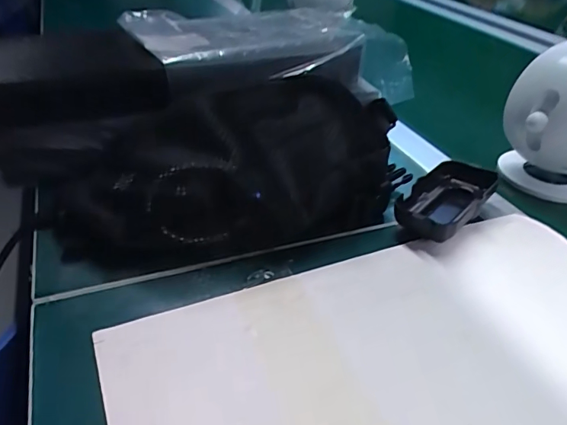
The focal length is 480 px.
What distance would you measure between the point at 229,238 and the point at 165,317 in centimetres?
7.4

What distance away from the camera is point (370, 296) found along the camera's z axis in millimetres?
339

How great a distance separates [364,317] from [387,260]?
50 mm

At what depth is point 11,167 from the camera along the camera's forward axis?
1.341 ft

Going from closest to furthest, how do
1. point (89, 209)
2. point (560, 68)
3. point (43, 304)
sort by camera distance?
point (43, 304), point (89, 209), point (560, 68)

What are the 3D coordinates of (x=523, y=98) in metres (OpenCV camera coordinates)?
(0.210, -0.100, 0.420)

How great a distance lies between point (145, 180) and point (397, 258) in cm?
19.2

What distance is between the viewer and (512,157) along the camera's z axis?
49.1 centimetres

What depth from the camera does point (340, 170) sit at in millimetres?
367

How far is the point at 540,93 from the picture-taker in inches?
15.81

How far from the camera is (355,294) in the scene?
13.38 inches

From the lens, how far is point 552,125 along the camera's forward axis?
39.6 centimetres

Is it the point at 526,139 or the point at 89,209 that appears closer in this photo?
the point at 89,209

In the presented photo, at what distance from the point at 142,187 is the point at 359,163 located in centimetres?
16.4

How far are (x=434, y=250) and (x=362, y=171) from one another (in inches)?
3.18

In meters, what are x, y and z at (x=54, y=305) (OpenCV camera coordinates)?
(-0.146, 0.060, 0.307)

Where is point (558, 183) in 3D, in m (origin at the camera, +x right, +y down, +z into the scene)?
(0.264, -0.028, 0.461)

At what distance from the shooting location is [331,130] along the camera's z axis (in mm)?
378

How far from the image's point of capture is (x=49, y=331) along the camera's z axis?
0.294 metres

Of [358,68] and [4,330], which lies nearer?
[358,68]

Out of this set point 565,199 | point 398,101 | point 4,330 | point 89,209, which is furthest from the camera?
point 4,330

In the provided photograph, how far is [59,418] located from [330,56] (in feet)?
1.170

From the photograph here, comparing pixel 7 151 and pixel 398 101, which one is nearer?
pixel 7 151
